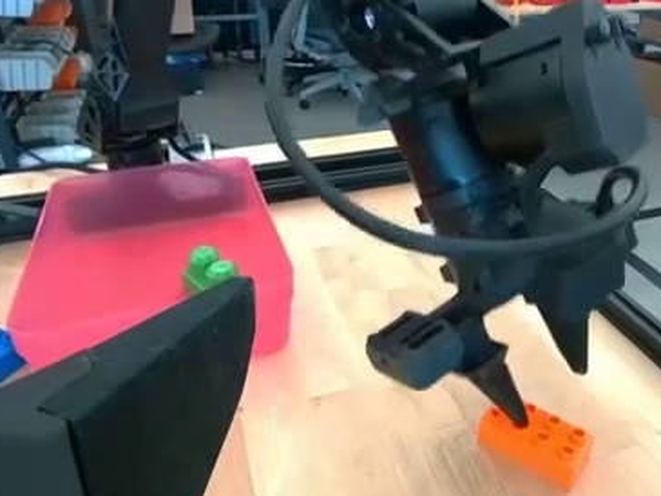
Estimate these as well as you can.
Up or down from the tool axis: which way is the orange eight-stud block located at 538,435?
down
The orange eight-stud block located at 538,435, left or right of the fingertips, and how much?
6.6 centimetres right
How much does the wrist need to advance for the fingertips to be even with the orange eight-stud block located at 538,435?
18.5 centimetres
